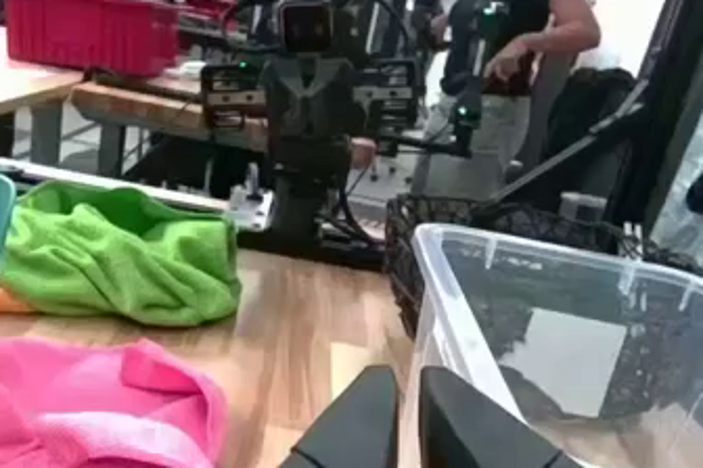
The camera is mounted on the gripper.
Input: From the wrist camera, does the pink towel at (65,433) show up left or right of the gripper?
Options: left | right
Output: left
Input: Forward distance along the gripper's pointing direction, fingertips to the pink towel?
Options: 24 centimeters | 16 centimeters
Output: 16 centimeters
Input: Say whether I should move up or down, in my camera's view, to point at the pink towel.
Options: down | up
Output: down
